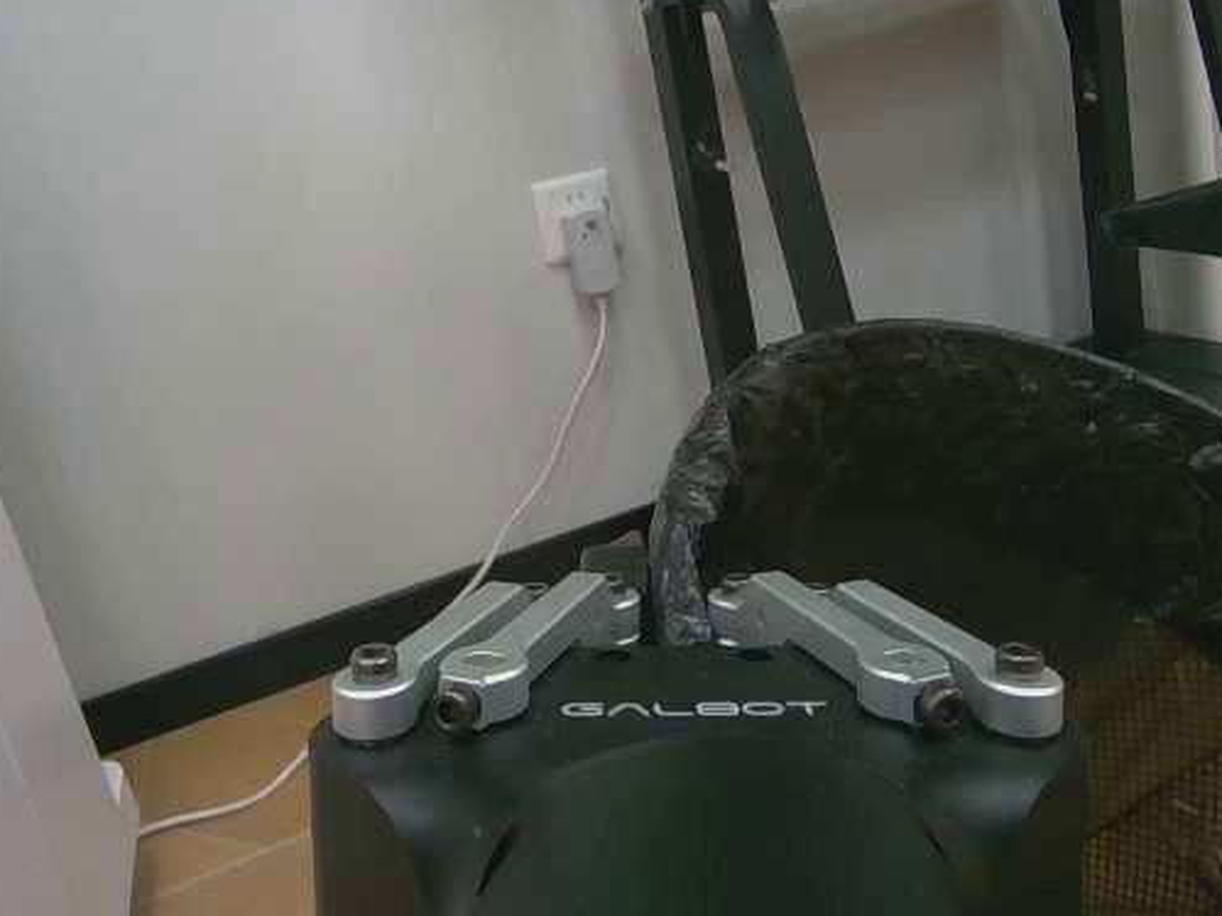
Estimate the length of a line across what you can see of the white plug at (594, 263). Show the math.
Real size: about 8.7 cm
Edge pixels: (583, 212), (601, 296)
Size in the image = sqrt((601 - 583)^2 + (296 - 212)^2) = 86 px
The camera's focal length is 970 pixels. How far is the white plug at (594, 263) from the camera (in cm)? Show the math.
Depth = focal length * real size / size in the image = 970 * 8.7 / 86 = 98.1 cm
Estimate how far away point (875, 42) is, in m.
1.093
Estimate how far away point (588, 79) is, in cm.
98.3
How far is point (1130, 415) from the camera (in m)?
0.269
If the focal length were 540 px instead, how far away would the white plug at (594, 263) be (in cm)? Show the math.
Depth = focal length * real size / size in the image = 540 * 8.7 / 86 = 54.6 cm
